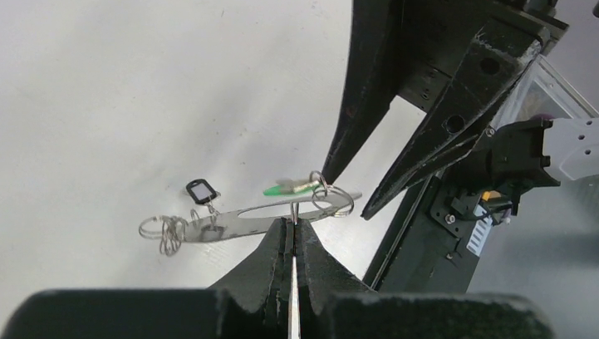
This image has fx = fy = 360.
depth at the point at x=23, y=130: 37.3 centimetres
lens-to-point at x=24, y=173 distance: 36.5 centimetres
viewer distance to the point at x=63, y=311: 3.2 centimetres
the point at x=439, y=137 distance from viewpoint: 17.5 centimetres
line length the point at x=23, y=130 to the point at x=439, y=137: 40.7 centimetres
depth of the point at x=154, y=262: 39.2 centimetres
